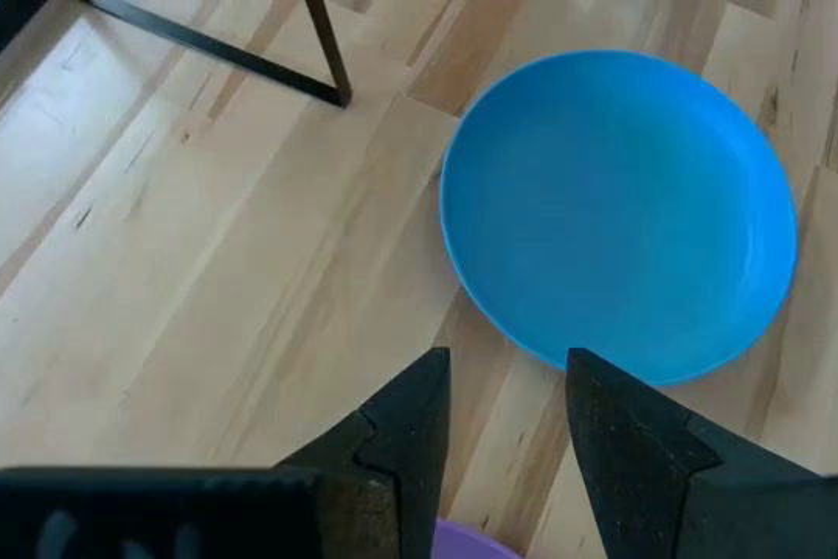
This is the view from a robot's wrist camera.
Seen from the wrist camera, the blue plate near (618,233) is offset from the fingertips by 7.8 centimeters to the right.
